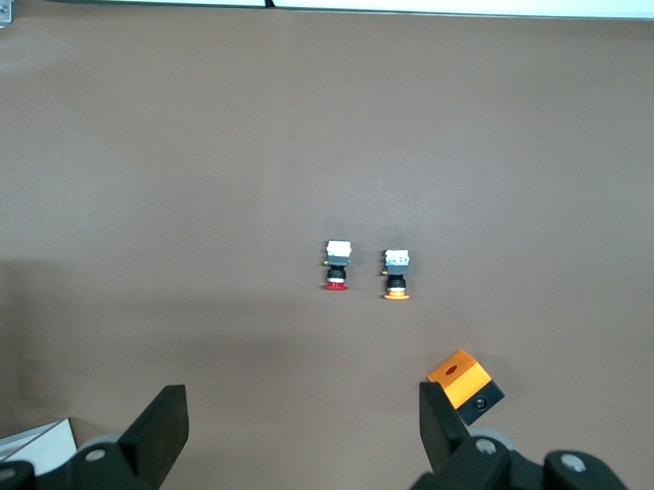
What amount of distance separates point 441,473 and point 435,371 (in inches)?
22.71

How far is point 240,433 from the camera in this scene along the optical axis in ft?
2.087

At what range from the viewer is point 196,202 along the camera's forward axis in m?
0.632

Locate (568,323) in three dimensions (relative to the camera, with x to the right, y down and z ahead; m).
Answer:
(0.387, 0.124, 0.636)

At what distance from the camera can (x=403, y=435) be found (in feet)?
2.093

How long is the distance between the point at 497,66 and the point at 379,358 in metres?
0.507

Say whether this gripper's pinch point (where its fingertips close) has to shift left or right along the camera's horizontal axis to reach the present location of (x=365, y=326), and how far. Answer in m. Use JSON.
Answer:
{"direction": "right", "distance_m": 0.068}

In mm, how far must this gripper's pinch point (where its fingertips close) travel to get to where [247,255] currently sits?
486

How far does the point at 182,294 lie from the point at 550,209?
0.607 meters

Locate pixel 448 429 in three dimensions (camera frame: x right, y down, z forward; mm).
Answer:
(35, 54, 115)

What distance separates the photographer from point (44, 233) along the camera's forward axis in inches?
24.85

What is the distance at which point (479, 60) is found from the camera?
63.0 centimetres

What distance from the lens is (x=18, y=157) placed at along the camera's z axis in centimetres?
63.0

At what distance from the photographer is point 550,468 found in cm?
9.6

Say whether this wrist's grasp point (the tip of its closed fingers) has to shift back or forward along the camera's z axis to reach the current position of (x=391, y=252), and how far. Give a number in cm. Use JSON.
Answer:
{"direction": "forward", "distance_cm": 44.8}

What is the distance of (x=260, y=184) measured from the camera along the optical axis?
2.074ft

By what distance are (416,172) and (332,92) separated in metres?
0.185

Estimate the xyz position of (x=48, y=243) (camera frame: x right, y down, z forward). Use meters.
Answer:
(-0.453, -0.005, 0.631)

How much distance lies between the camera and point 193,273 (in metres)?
0.633

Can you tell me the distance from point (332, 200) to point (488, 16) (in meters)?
0.388

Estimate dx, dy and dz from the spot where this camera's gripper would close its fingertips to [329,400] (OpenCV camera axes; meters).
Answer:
(0.011, 0.189, 0.473)

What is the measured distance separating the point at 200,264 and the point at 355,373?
30.3 cm
